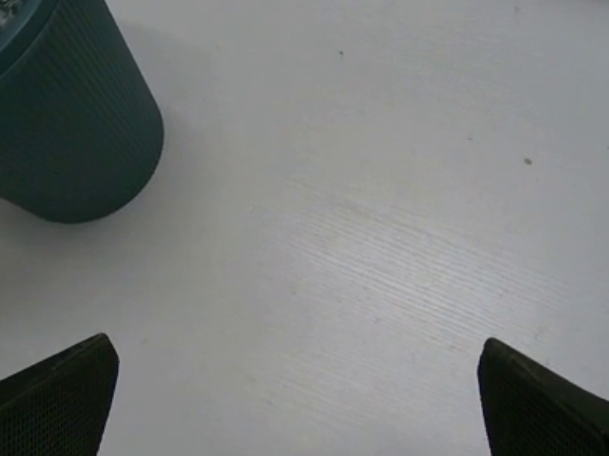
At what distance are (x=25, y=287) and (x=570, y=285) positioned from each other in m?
0.487

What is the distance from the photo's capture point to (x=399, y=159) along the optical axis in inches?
22.11

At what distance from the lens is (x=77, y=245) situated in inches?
22.74

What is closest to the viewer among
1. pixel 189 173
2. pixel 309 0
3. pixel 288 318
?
pixel 288 318

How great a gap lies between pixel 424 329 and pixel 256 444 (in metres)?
0.169

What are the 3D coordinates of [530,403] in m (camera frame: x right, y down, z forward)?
(0.042, 0.033, 0.110)

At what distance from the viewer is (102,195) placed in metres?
0.544

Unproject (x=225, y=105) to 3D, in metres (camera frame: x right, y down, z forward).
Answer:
(-0.077, -0.118, 0.608)

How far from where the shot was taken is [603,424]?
3.52 inches

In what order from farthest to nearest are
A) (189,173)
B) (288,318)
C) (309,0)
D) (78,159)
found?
1. (309,0)
2. (189,173)
3. (288,318)
4. (78,159)

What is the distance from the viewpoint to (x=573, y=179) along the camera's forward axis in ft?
1.744

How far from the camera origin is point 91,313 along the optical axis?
1.811ft

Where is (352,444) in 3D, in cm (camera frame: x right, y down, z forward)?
(3.9, 17.5, 48.0)

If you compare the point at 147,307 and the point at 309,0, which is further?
the point at 309,0

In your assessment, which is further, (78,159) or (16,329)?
(16,329)

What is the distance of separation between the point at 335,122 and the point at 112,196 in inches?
8.50

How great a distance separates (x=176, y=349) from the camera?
1.736ft

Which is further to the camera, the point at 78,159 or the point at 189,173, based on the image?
the point at 189,173

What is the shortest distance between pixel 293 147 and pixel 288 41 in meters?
0.117

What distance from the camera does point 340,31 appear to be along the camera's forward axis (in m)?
0.618

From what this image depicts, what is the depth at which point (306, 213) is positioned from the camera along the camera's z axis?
0.556 metres

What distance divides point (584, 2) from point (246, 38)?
1.077 ft

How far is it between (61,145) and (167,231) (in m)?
0.141
